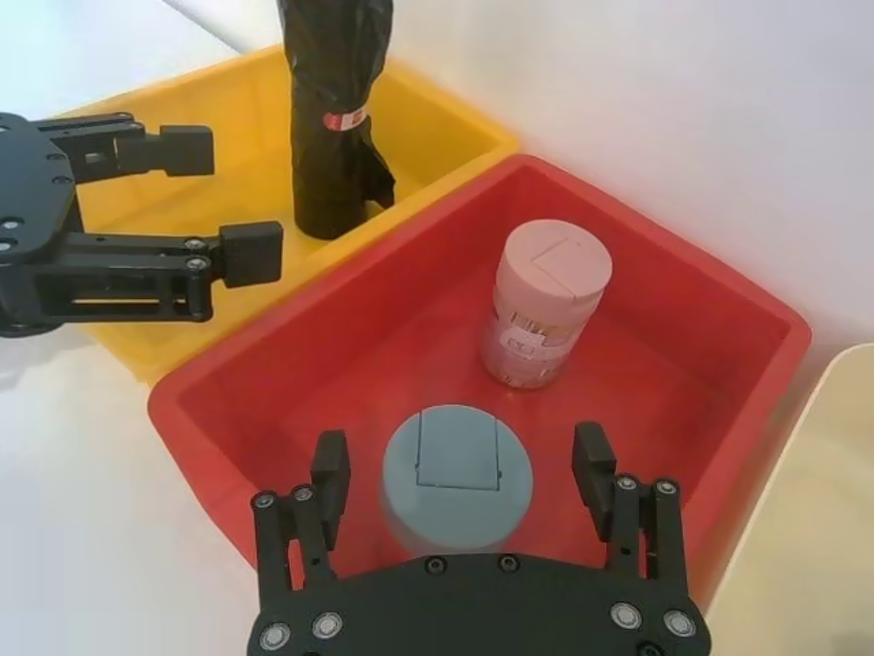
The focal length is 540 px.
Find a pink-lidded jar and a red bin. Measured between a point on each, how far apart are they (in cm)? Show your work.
Pink-lidded jar: at (545, 305), depth ≈ 23.4 cm
Red bin: at (656, 261), depth ≈ 28.5 cm
Difference across the image ≈ 7.4 cm
Depth difference = 28.5 - 23.4 = 5.1 cm
Total distance = √(difference across the image² + depth difference²) = √(7.4² + 5.1²) = 9.0 cm
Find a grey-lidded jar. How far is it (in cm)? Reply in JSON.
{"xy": [451, 472], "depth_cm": 17.2}
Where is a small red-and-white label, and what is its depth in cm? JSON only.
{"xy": [337, 119], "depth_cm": 27.3}
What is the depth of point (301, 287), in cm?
22.9
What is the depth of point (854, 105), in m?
0.22
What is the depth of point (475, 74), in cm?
33.3
